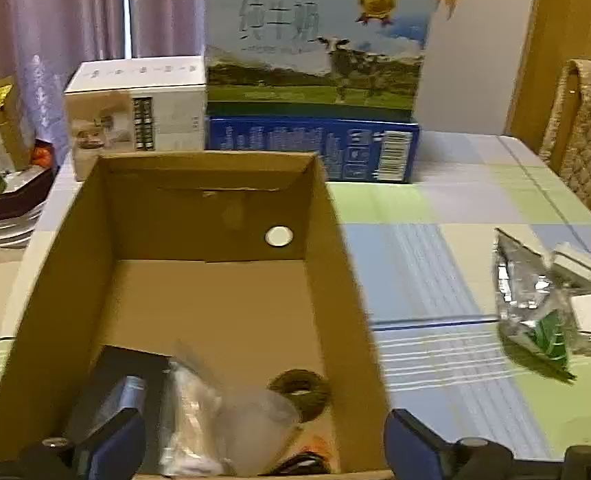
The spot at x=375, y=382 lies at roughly 279 mm from the camera.
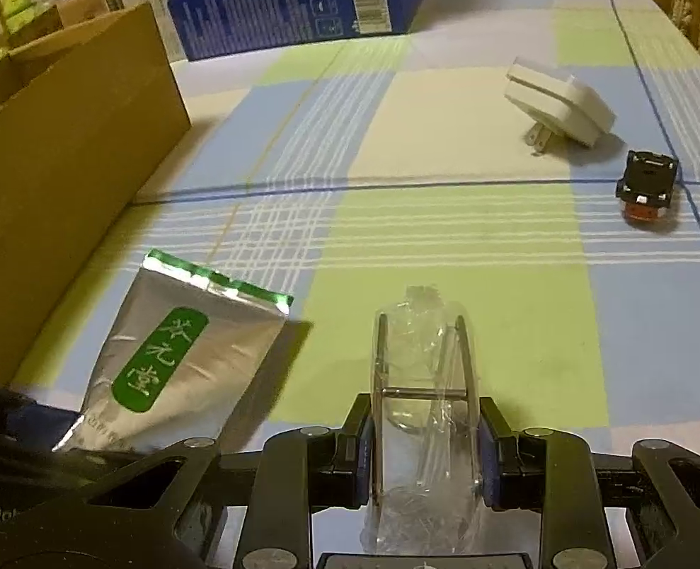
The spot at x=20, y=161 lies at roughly 283 mm from the camera.
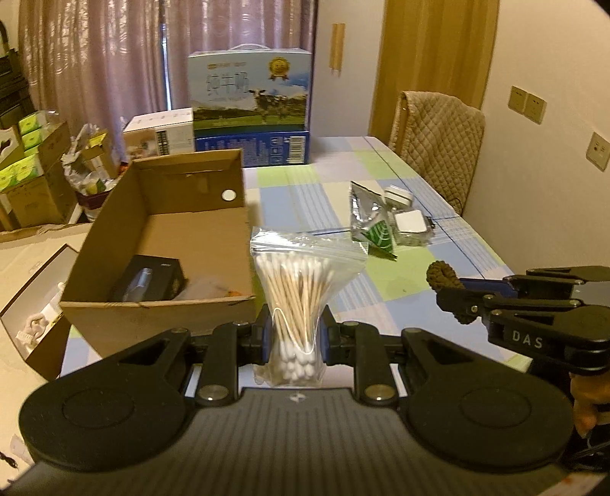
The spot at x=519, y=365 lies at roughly 302 mm from the camera.
